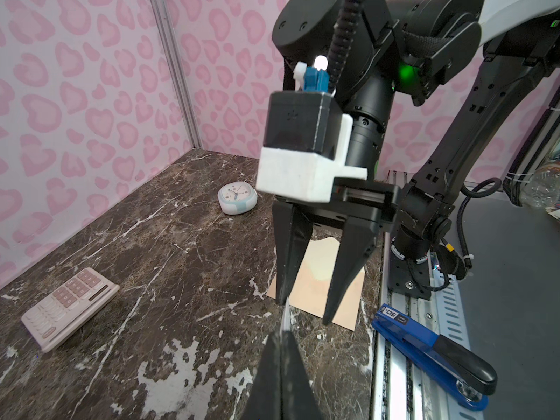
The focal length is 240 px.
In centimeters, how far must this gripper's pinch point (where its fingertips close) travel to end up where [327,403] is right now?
30.1

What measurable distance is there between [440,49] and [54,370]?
607mm

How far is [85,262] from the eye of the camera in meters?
0.511

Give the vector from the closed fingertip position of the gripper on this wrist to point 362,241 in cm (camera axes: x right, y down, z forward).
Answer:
(5.7, -3.1, 6.5)

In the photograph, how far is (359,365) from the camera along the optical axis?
0.347 m

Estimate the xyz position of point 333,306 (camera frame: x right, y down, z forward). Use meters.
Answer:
(0.038, 0.065, 0.171)

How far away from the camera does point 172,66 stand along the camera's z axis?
779mm

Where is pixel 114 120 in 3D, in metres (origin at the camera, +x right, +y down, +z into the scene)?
(-0.460, -0.234, 0.653)

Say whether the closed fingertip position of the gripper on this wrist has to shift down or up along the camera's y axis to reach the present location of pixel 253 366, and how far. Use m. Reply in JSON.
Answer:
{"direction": "down", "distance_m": 0.167}

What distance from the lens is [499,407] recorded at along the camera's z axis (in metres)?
0.305

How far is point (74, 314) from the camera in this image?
393 mm

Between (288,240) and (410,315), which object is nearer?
(288,240)

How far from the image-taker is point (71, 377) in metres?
0.350

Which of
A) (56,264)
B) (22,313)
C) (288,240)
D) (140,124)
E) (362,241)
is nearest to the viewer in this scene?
(362,241)

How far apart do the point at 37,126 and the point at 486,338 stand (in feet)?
3.048

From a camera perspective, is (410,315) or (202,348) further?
(410,315)

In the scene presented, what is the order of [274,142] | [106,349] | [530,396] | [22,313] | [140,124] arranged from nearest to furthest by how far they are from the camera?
1. [274,142]
2. [530,396]
3. [106,349]
4. [22,313]
5. [140,124]

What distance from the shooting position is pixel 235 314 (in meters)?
0.410

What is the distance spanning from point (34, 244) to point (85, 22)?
501 mm

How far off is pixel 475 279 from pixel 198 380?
502 mm

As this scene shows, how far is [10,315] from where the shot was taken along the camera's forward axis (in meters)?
0.427

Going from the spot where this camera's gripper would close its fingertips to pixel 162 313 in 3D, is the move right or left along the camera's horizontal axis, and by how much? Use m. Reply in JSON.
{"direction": "left", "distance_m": 0.208}

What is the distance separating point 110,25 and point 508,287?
1.038 m

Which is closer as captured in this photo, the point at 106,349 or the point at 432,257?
the point at 106,349

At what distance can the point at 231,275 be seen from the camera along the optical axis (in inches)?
18.55

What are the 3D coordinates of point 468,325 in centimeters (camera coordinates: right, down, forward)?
(30.3, 17.4, 38.0)

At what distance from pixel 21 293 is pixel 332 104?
0.671m
